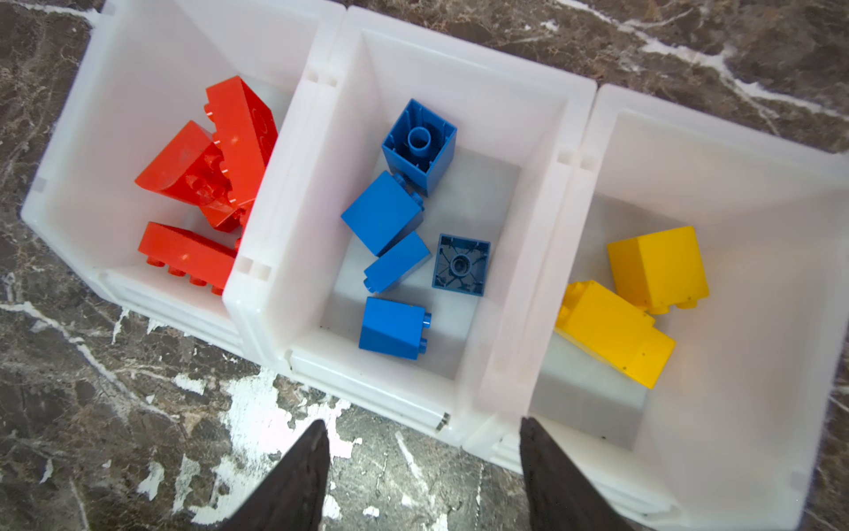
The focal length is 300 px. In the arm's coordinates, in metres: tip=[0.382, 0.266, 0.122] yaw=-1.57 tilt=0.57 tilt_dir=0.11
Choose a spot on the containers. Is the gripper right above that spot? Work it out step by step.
Containers: at (458, 78)
Going straight down, the gripper lands at: (430, 362)
Offset right in the image ≈ 0.017 m
Offset up in the image ≈ 0.139 m
Image right, in the arm's axes = (cos(yaw), sin(yaw)) = (cos(-1.57), sin(-1.57)) = (0.001, -1.000)
Image up, in the arm's axes = (-sin(yaw), cos(yaw)) = (1.000, 0.001)
Move = offset right × image right + offset up × image up = 0.017 × (0.001, -1.000) + 0.139 × (1.000, 0.001) = (0.139, -0.017) m
Goal = tip + move = (0.382, 0.266) + (0.139, -0.017) = (0.521, 0.249) m
Length of the move = √(0.139² + (-0.017)²) = 0.140 m
Lined up (within 0.02 m)? 0.140 ≥ 0.02, so no
